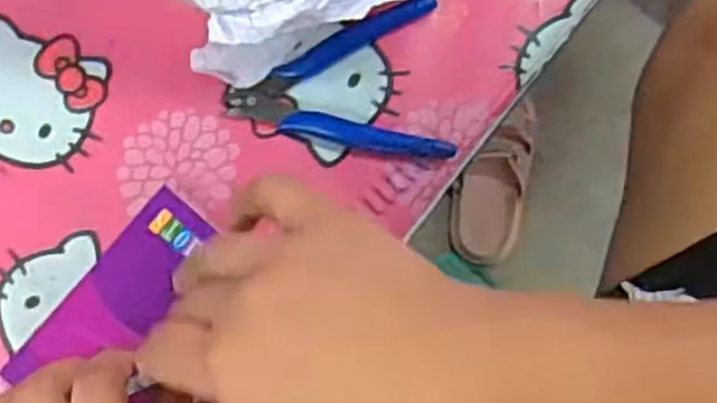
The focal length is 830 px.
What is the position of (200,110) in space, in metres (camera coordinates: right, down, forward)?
(-0.085, -0.049, 0.446)

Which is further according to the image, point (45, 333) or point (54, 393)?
point (45, 333)

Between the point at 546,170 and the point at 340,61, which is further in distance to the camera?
the point at 546,170

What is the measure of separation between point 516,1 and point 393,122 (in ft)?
0.300

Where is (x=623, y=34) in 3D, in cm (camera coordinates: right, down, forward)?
(35.3, -22.3, 110.5)

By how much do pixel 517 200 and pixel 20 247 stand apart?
30.57 inches

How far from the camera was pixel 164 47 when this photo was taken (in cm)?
44.5

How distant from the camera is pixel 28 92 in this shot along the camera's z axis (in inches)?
17.58

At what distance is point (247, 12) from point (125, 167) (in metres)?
0.121

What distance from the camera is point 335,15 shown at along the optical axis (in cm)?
39.4

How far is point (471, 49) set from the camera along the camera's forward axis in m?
0.441

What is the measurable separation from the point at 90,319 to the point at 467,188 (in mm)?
748

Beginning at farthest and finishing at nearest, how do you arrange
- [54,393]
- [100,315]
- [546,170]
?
[546,170], [100,315], [54,393]

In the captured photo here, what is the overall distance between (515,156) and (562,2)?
2.179ft

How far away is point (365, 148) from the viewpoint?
44.0 centimetres

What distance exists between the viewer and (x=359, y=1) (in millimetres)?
393

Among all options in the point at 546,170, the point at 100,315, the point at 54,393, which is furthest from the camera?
the point at 546,170

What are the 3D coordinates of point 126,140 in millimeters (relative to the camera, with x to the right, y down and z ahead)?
(-126, -33, 447)

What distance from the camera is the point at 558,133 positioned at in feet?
3.961

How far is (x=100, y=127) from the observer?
1.467ft

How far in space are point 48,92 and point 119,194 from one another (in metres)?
0.068

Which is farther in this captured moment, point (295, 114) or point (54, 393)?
point (295, 114)

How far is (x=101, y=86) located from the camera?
448 millimetres
